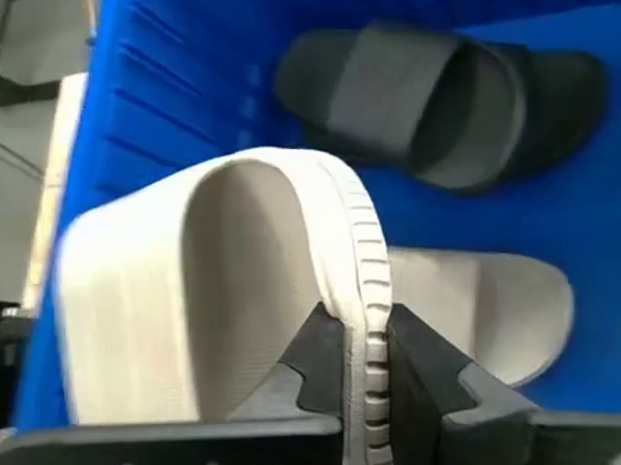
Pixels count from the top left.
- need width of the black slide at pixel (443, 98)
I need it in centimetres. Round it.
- 9 centimetres
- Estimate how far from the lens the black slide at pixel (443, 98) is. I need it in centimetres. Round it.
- 29 centimetres
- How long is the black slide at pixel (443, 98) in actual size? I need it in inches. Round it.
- 8 inches
